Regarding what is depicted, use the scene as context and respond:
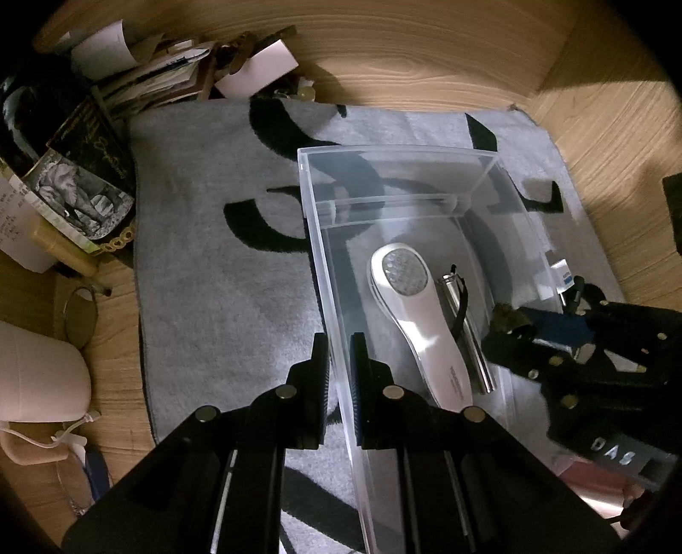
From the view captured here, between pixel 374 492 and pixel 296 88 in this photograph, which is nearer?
pixel 374 492

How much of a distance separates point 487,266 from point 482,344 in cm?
11.2

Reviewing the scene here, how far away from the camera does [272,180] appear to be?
22.5 centimetres

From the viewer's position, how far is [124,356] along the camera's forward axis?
169mm

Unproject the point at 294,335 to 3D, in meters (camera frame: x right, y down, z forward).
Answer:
(-0.035, 0.043, 0.186)

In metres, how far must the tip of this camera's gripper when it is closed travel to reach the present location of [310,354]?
0.061

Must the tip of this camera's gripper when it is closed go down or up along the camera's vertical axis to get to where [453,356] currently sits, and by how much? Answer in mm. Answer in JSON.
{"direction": "down", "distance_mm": 21}

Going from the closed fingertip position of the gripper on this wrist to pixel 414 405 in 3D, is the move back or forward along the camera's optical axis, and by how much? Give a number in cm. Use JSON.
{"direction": "back", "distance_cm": 6.0}

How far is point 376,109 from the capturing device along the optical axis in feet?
0.821

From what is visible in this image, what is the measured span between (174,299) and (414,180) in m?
0.218

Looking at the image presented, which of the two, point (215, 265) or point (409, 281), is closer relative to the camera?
point (409, 281)

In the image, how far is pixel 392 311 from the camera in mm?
169

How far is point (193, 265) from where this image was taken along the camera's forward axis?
19.3 cm

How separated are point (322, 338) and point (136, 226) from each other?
0.162 metres

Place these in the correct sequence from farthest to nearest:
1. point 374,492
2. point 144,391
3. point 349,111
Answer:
1. point 349,111
2. point 144,391
3. point 374,492

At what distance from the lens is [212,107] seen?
0.499 ft

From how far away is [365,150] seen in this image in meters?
0.155

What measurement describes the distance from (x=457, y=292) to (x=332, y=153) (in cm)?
14.2

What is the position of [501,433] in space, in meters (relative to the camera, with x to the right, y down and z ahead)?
(0.046, 0.045, 0.055)

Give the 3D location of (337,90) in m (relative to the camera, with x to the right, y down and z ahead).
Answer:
(-0.006, -0.239, 0.275)

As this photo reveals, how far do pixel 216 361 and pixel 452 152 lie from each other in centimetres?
23.5

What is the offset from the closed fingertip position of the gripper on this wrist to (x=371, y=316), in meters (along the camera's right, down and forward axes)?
(0.023, -0.004, 0.066)

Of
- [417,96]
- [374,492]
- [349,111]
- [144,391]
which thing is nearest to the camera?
[374,492]

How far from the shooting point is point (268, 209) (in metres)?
0.220

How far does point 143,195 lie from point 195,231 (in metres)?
0.061

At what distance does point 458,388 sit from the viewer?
0.157 m

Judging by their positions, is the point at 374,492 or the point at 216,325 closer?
the point at 374,492
